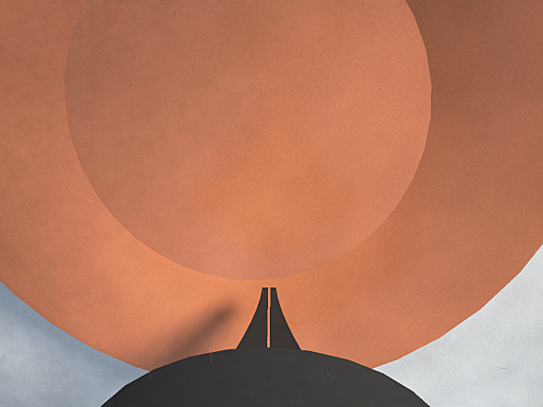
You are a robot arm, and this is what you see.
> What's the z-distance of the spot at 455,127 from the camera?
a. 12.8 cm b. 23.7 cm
a
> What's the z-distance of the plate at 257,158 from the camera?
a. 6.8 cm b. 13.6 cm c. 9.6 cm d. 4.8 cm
b
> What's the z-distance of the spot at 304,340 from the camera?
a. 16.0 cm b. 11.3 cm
a
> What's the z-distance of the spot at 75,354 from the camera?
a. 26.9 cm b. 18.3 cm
b
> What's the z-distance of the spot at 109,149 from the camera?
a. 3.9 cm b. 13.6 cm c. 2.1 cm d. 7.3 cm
b
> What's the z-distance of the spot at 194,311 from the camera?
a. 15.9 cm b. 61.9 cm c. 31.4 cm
a
